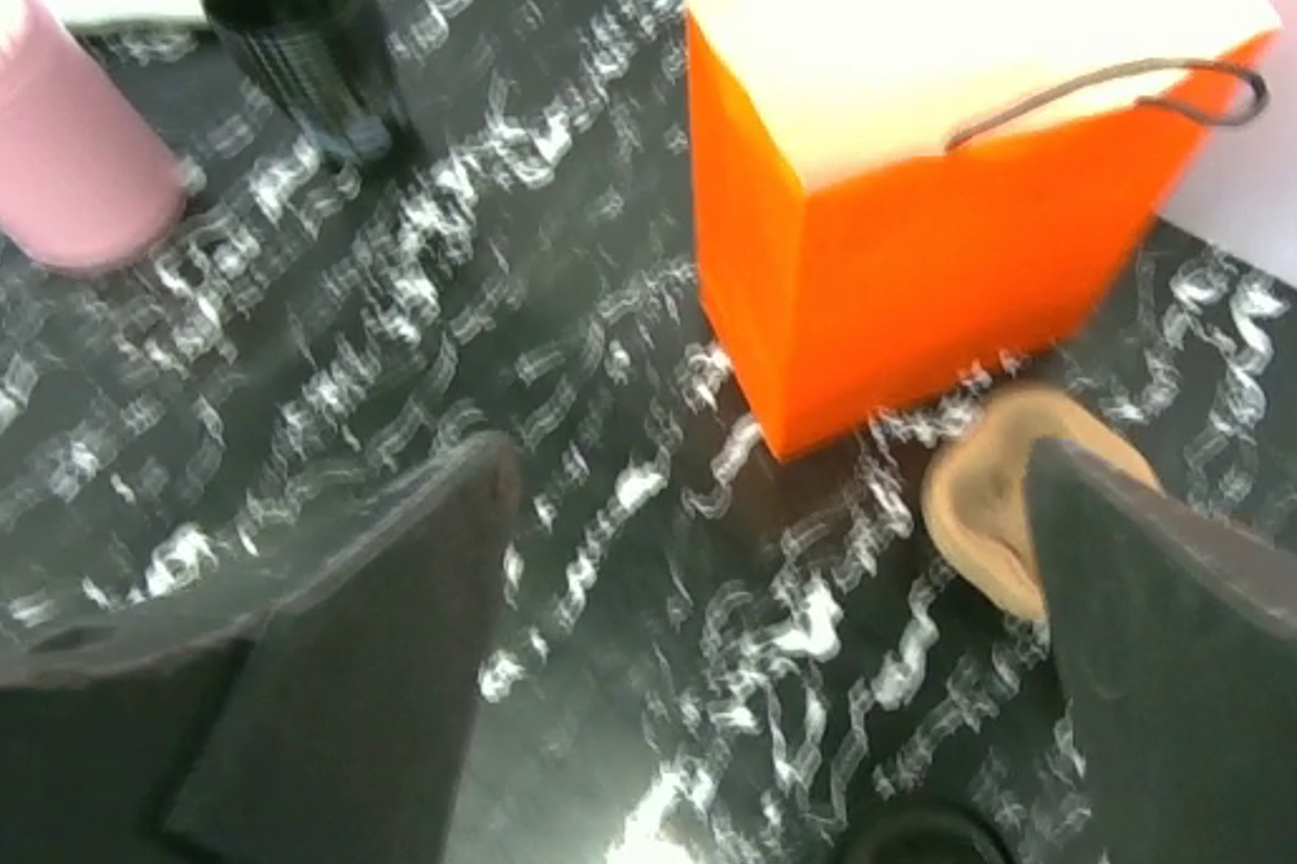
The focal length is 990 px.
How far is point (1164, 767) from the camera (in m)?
0.093
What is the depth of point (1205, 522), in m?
0.101
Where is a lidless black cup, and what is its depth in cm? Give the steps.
Location: (293, 3)
Edge pixels: (256, 86), (378, 5)
Apparent size = √((378 − 256)² + (86 − 5)²) = 146 px
Real size ≈ 8.3 cm
Depth = focal length × real size / apparent size = 990 × 8.3 / 146 = 56.3 cm
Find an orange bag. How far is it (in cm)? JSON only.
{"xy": [953, 102], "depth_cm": 35.9}
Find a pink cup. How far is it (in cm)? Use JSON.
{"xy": [69, 167], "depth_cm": 55.3}
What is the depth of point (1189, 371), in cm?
61.7
